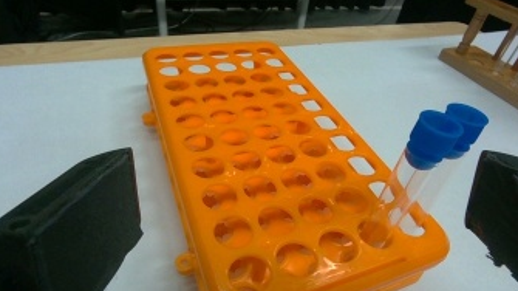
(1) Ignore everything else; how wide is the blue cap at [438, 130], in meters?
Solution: 0.015 m
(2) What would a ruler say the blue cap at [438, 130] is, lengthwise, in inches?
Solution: 0.9 in
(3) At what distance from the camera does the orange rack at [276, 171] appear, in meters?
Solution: 0.193 m
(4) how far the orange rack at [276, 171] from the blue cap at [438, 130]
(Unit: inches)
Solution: 3.7 in
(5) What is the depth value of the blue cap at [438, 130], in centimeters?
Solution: 11.9 cm
